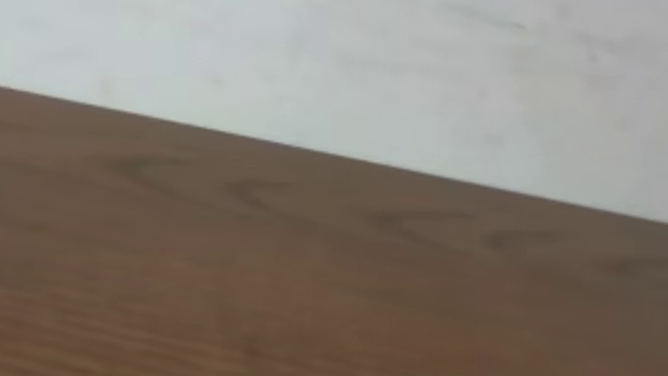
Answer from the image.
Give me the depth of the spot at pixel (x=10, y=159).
About 47.5cm

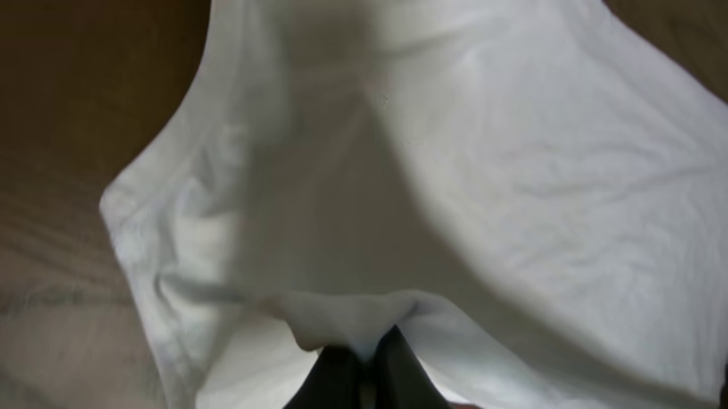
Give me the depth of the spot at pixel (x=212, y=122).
About 20.8cm

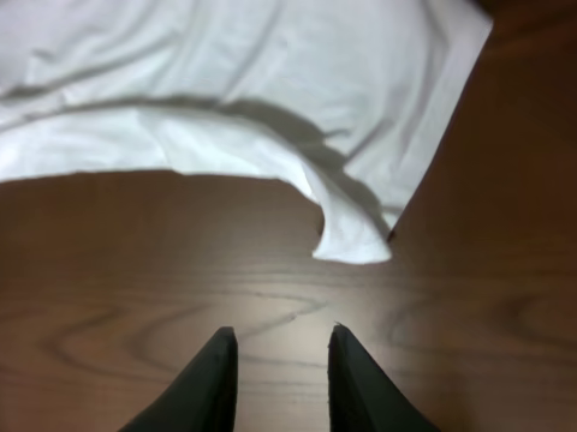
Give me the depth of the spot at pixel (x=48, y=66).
About 32.6cm

